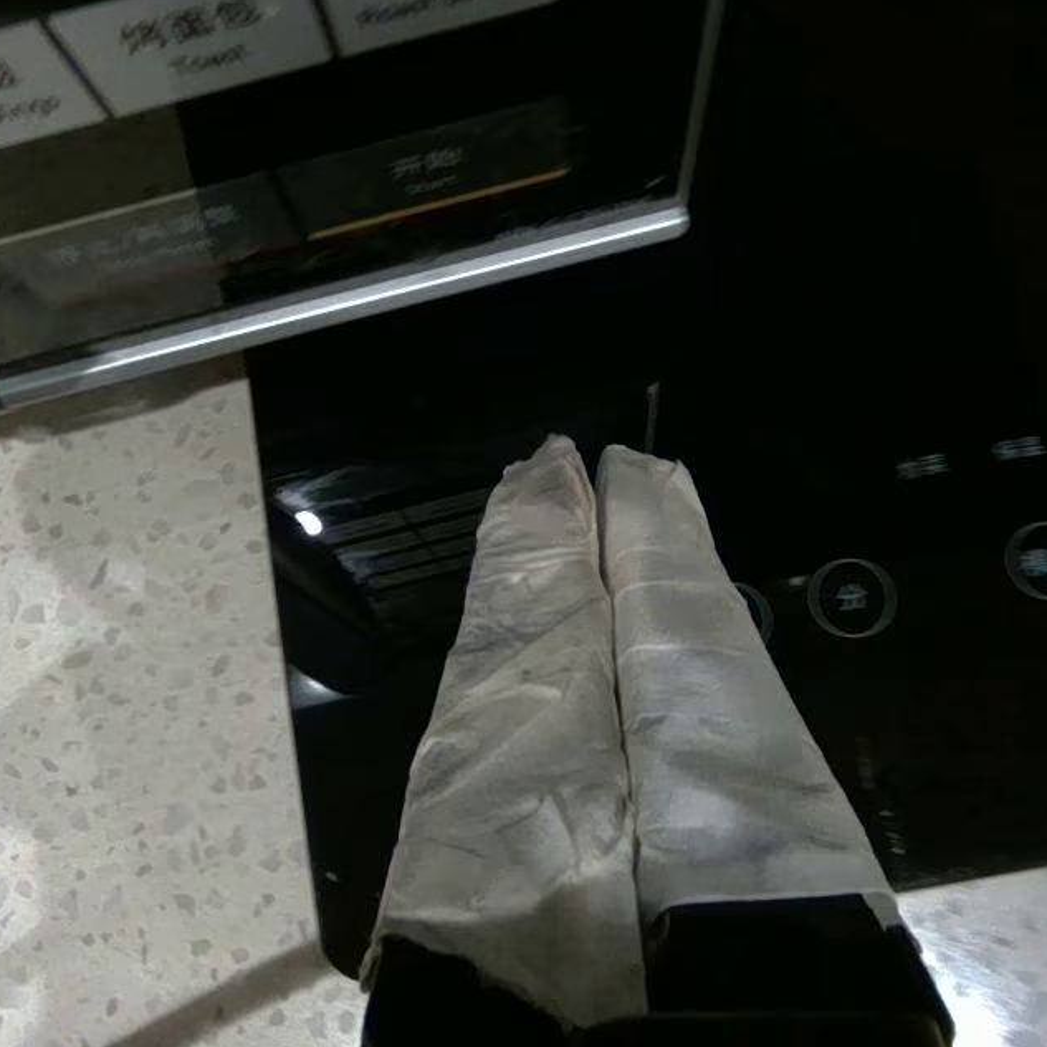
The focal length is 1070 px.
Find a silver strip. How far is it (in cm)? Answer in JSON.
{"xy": [635, 225], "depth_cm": 15.2}
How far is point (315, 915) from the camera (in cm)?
16.9
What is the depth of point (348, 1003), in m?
0.166
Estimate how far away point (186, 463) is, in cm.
18.7
